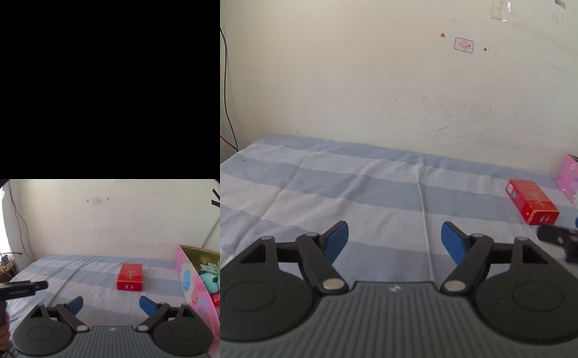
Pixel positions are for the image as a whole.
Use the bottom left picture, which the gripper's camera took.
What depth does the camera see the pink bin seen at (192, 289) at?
about 14.0 centimeters

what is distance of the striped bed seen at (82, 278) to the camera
about 27.5 centimeters

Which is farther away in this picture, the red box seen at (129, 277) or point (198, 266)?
point (198, 266)

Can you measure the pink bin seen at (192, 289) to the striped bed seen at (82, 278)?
about 26.3 centimeters

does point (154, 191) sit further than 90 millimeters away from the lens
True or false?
true

